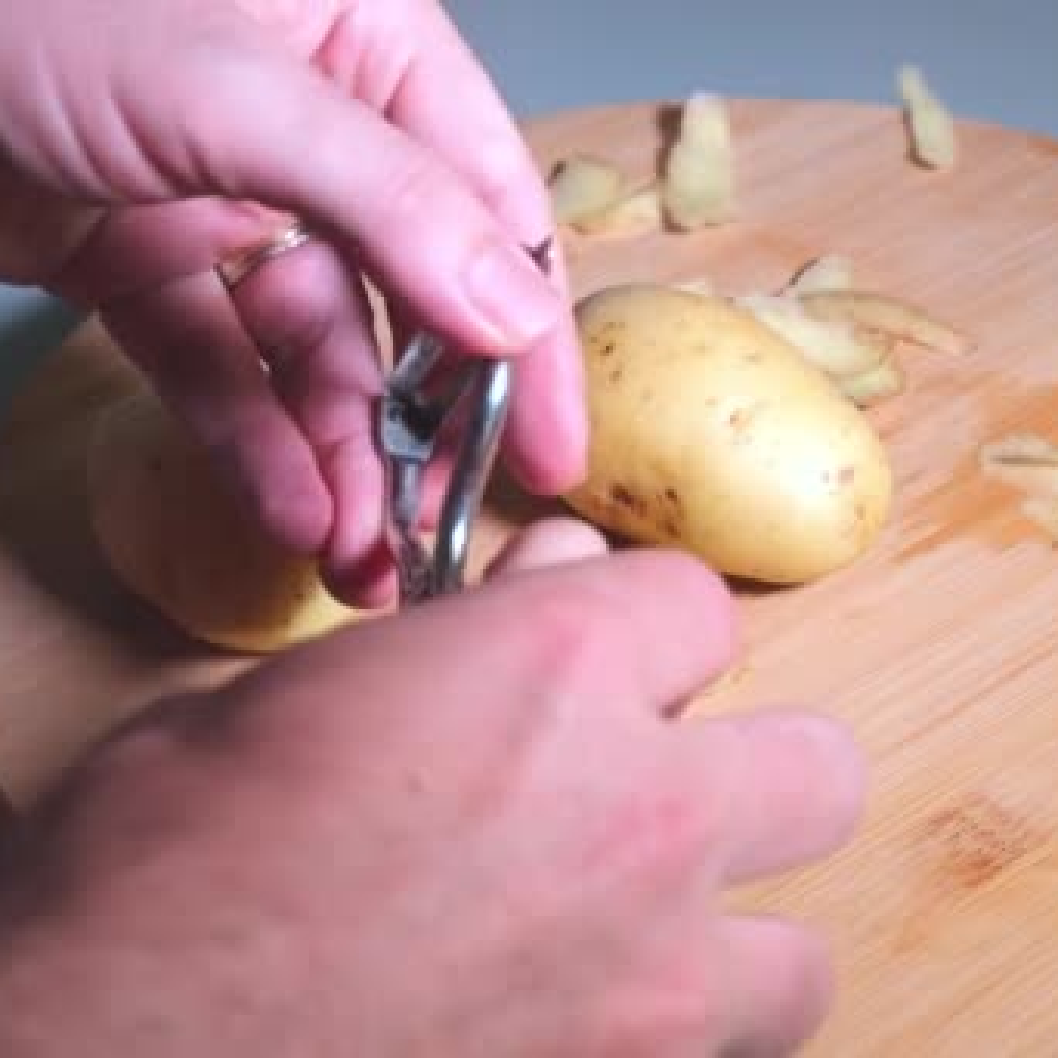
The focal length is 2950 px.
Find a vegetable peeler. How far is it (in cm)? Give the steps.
Pixel: (416, 447)
Endpoints: (412, 604), (530, 249)
Size in the image = sqrt((530 - 412)^2 + (604 - 249)^2) = 374 px
True size: about 7.4 cm
Distance = focal length * true size / size in the image = 2950 * 7.4 / 374 = 58.4 cm
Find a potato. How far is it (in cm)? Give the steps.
Pixel: (722, 440)
Endpoints: (580, 323), (861, 552)
Size in the image = sqrt((861 - 580)^2 + (552 - 323)^2) = 362 px
True size: about 8.2 cm
Distance = focal length * true size / size in the image = 2950 * 8.2 / 362 = 66.8 cm
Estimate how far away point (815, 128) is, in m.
0.830
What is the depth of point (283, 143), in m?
0.561
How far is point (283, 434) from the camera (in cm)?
62.7
